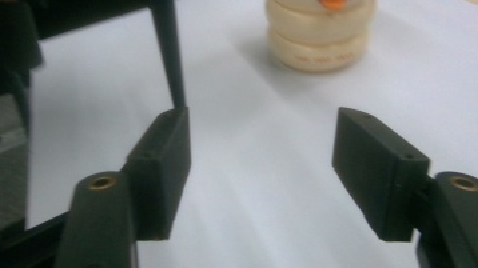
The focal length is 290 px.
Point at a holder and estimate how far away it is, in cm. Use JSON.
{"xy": [323, 8], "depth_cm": 23.4}
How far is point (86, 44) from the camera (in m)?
0.379
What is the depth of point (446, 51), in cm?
28.7
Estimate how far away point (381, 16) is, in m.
0.342
